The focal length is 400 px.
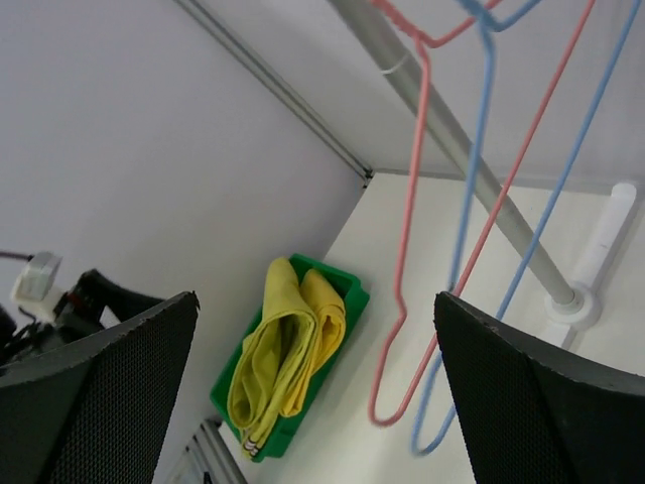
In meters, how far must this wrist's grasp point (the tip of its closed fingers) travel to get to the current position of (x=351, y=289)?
0.580

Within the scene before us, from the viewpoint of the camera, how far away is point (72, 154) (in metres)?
0.689

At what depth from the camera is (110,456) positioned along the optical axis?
0.296ft

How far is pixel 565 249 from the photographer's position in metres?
0.555

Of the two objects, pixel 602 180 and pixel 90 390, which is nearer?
pixel 90 390

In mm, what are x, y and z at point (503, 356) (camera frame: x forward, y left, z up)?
(95, -44, -27)

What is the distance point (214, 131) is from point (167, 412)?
2.505ft

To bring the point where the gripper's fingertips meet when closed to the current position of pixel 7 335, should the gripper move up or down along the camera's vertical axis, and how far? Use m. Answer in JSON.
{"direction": "down", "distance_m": 0.081}

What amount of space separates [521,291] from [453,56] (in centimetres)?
34.0

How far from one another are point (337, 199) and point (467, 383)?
2.948 feet

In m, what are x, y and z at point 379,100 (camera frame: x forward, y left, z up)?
(0.705, -0.102, 0.259)

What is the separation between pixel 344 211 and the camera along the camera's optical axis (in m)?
1.022

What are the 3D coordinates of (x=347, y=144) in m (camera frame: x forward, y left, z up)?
(0.951, -0.060, 0.242)

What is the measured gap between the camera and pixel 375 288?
2.526 feet

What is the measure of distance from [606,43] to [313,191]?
650 mm

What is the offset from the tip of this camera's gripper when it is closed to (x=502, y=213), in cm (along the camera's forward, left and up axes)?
(20.4, -16.5, 4.9)

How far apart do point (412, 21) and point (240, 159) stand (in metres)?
0.467

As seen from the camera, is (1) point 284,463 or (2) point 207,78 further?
(2) point 207,78

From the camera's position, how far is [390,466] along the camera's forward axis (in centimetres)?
57.0

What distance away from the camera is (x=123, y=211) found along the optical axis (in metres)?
0.750

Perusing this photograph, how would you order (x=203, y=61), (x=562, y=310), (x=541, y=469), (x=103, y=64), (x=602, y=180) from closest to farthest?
(x=541, y=469)
(x=562, y=310)
(x=602, y=180)
(x=103, y=64)
(x=203, y=61)

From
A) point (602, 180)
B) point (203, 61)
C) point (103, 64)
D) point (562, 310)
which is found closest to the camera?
point (562, 310)

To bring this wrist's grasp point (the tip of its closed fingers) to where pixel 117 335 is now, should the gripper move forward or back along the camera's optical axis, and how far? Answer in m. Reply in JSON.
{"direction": "back", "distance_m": 0.049}

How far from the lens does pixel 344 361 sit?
28.80 inches

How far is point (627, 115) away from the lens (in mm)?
451
